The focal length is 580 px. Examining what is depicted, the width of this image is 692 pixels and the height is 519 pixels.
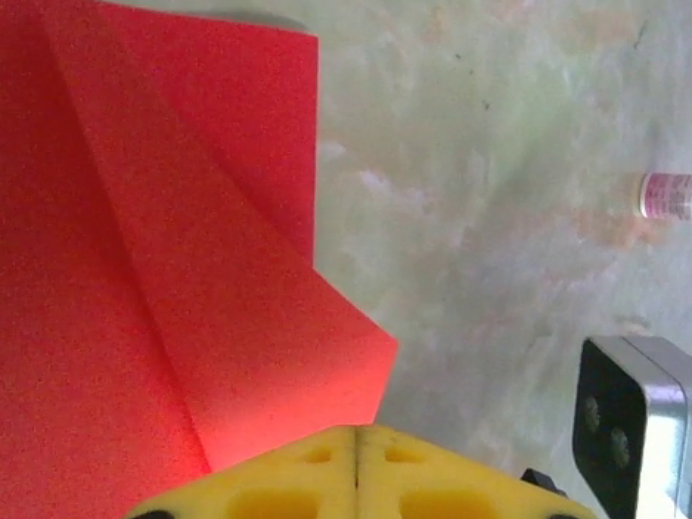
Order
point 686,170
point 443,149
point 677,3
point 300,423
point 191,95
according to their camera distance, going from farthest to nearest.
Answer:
point 686,170, point 677,3, point 443,149, point 300,423, point 191,95

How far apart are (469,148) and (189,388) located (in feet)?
0.446

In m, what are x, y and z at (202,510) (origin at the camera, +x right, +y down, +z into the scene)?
(-0.016, 0.028, 0.066)

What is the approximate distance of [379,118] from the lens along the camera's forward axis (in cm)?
17.5

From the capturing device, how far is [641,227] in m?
0.385

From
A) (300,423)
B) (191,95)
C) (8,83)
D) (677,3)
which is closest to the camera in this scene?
(8,83)

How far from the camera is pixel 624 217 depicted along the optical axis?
14.05 inches

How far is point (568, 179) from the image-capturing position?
0.286 meters

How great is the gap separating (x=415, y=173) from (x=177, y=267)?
0.096m

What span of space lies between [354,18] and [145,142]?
0.078m

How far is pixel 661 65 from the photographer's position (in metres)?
0.371

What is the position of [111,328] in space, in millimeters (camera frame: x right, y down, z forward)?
(-48, 14, 119)

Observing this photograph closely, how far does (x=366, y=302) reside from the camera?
0.183 m

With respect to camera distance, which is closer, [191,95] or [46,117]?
[46,117]

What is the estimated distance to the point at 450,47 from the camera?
0.645 feet

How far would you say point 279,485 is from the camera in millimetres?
72

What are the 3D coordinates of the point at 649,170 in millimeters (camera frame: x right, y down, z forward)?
(204, -60, 382)

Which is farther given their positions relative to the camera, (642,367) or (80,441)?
(642,367)

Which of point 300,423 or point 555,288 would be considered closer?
point 300,423

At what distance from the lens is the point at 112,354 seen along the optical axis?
120 millimetres

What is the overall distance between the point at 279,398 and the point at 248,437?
1.2cm

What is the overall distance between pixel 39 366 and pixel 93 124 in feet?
0.154

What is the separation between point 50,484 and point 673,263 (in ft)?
1.553
